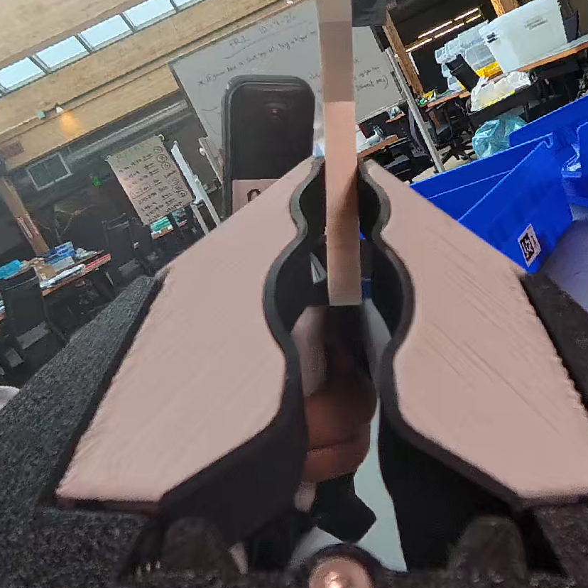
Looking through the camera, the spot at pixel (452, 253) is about 3.9 in away.
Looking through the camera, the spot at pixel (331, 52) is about 4.8 in away.
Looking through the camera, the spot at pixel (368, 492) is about 14.5 in away.
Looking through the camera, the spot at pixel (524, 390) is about 3.0 in away.
